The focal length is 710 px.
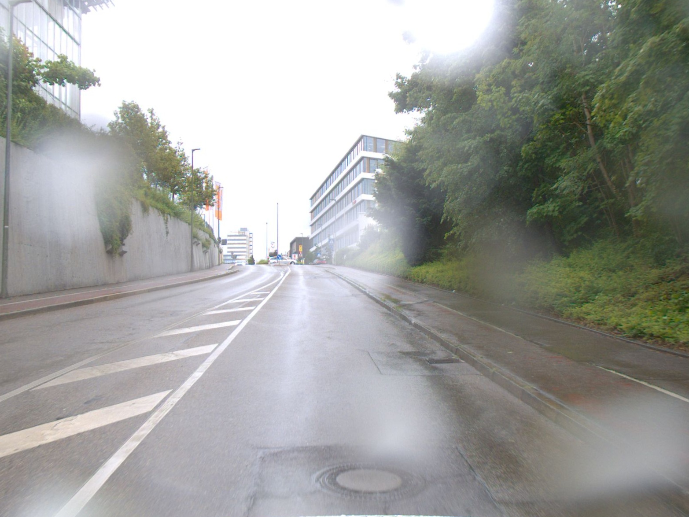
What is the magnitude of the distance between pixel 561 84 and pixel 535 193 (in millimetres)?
5275

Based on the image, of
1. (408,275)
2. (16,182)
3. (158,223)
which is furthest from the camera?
(158,223)

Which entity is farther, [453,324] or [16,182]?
[16,182]

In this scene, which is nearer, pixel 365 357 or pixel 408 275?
pixel 365 357

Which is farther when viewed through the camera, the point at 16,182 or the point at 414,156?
the point at 414,156

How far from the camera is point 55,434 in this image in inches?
237

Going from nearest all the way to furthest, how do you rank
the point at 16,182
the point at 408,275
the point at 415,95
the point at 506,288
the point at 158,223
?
1. the point at 506,288
2. the point at 16,182
3. the point at 415,95
4. the point at 408,275
5. the point at 158,223

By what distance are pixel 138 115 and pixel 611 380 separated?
4219 centimetres

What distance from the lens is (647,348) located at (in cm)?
1040

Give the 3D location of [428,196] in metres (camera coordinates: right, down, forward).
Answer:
(4.46, -3.11, 37.58)

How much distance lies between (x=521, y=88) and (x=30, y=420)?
51.0ft

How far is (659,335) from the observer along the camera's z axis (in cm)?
1104

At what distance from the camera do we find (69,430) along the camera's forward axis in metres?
6.16

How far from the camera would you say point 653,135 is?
1034 centimetres

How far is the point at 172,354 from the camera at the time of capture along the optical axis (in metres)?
10.7

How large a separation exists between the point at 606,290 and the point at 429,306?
4.87 meters

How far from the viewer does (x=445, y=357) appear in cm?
1076

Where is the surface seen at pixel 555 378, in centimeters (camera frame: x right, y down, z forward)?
(238, 129, 800)

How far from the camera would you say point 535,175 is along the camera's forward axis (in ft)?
72.1

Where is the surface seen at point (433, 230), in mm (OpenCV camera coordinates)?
(4696, -1418, 37376)

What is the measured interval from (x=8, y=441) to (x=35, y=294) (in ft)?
58.5

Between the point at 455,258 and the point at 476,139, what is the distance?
8.11 metres

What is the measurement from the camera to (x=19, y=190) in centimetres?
2178
